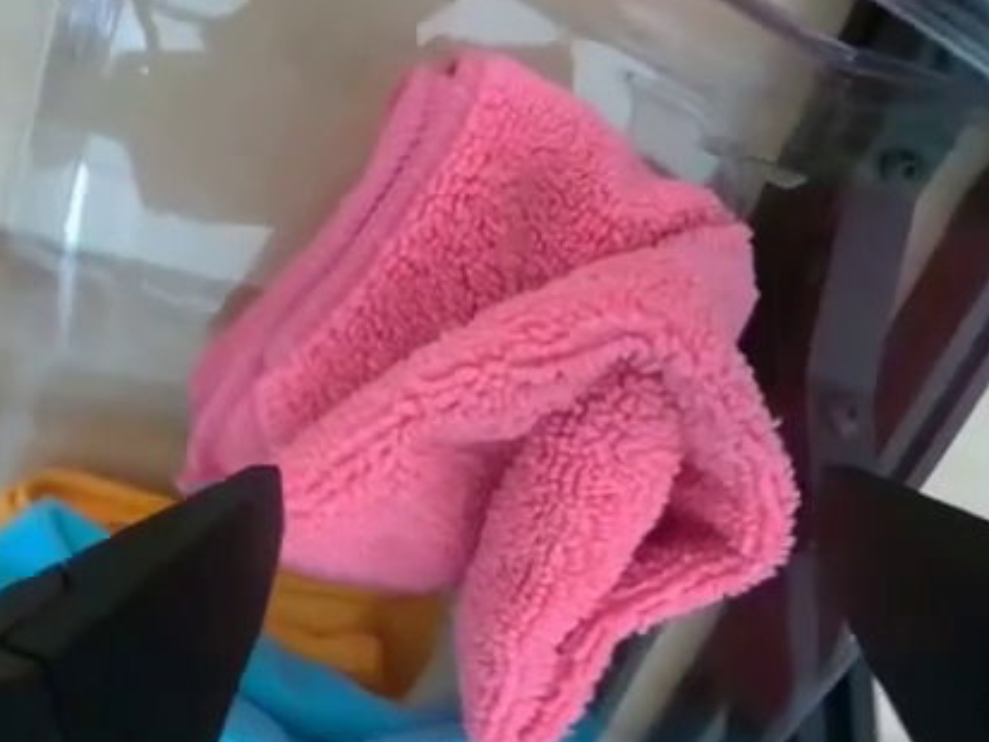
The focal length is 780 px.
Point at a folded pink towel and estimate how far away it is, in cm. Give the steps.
Location: (518, 477)
Edge pixels: (320, 227), (726, 595)
Span in the image = √((726 − 320)² + (595 − 227)²) = 548 px
Physical span ≈ 9.8 cm
Distance = focal length × physical span ÷ span in the image = 780 × 9.8 ÷ 548 = 13.9 cm
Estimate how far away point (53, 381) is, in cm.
17.0
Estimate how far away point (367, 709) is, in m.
0.16
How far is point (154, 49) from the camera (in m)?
0.14
